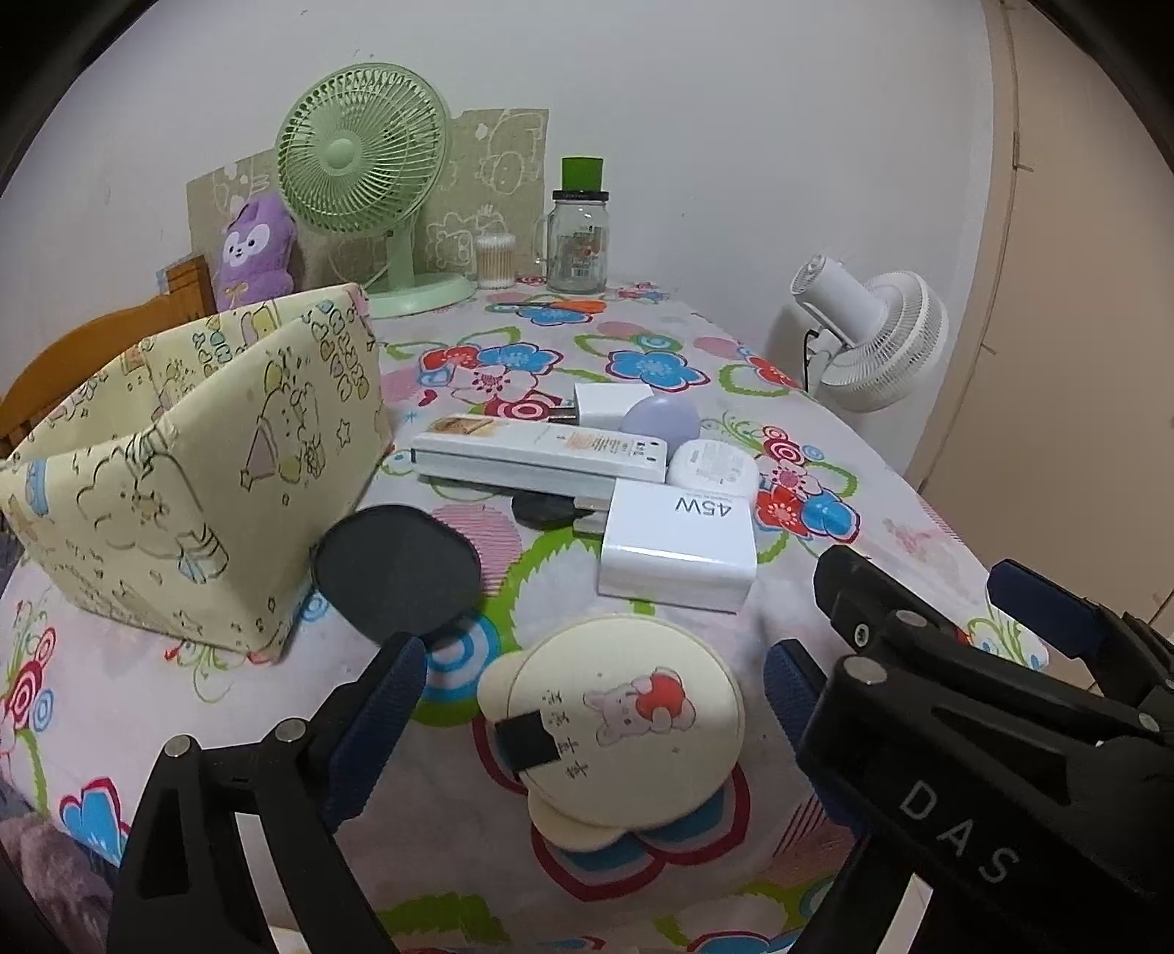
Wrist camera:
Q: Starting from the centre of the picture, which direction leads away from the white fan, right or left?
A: left
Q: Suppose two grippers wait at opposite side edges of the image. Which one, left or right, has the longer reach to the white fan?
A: left
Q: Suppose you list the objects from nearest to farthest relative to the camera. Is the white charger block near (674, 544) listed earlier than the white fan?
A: yes
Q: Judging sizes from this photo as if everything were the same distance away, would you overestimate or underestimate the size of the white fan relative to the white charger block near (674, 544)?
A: underestimate
